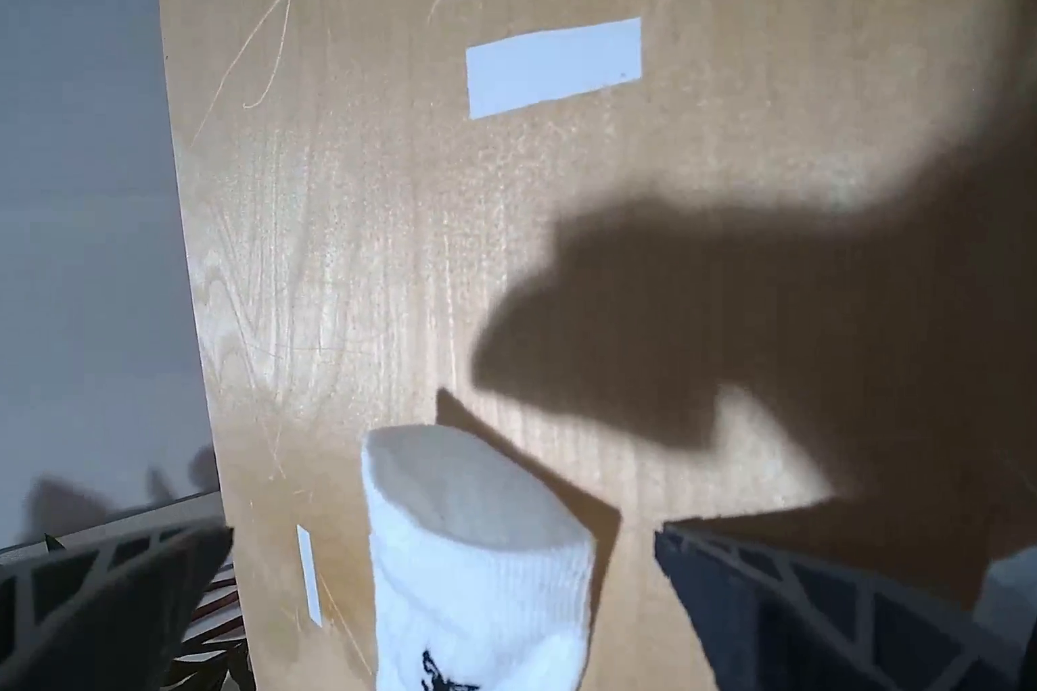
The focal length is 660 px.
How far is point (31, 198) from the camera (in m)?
1.365
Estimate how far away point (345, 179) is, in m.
0.185
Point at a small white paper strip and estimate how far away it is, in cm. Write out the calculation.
Location: (551, 66)
Edge pixels: (546, 30), (562, 98)
Apparent size = sqrt((562 - 546)**2 + (98 - 30)**2) = 70 px
Actual size ~ 1.3 cm
Depth = focal length * actual size / apparent size = 660 * 1.3 / 70 = 12.3 cm
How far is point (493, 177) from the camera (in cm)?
13.8
